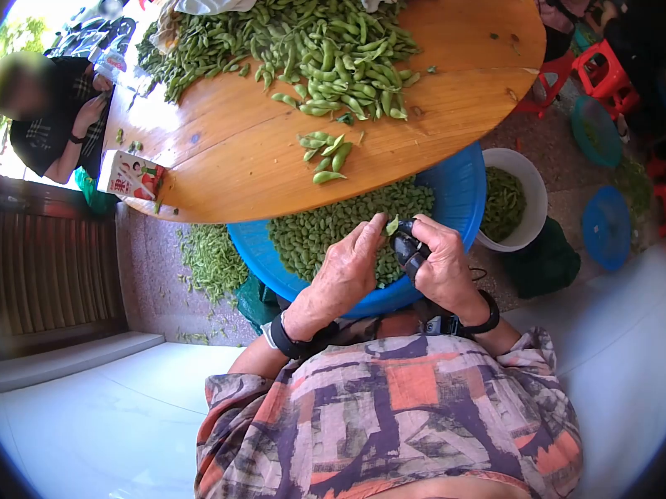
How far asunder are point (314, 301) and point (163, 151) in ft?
1.18

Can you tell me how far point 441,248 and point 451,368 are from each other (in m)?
0.13

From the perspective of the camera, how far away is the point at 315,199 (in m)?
0.30

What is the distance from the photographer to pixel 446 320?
31.4 cm

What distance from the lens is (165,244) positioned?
4.103ft

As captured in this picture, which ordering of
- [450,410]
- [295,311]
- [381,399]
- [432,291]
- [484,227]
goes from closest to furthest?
[450,410] → [381,399] → [432,291] → [295,311] → [484,227]

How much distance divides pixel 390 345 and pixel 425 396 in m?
0.08

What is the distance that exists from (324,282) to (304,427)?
6.46 inches

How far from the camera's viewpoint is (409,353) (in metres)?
0.27

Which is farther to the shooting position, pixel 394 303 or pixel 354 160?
pixel 394 303

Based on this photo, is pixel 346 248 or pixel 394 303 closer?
pixel 346 248

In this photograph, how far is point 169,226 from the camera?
48.48 inches

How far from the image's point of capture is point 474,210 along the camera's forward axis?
324 millimetres

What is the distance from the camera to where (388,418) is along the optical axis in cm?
20.7

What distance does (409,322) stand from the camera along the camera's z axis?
13.28 inches

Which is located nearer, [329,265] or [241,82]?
[329,265]

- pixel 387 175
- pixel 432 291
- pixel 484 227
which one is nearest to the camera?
pixel 432 291

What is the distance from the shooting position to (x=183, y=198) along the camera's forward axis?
1.114 feet

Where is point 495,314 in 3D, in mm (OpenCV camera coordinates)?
(205, 86, 269)

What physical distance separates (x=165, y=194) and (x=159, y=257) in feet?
3.91

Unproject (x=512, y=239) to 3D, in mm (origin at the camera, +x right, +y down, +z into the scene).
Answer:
(625, -26, 731)

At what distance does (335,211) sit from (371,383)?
0.28 meters

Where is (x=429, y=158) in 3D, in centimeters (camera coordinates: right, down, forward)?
(11.6, -10.7, 27.6)
